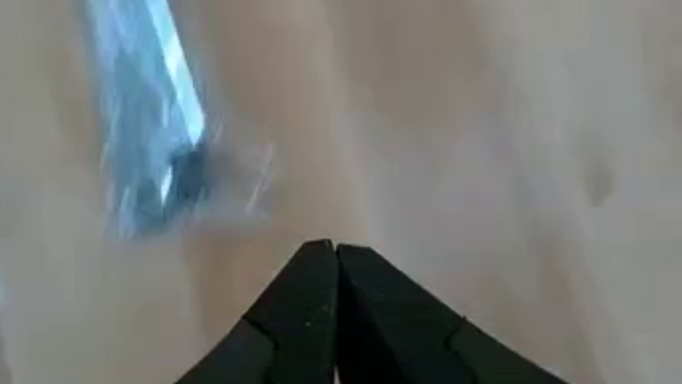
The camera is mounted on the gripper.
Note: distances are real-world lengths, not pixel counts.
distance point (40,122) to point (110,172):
0.021 m
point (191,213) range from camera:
0.144 m
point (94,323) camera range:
0.139 m
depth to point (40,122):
0.144 m
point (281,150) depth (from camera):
0.148 m
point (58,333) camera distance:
0.138 m
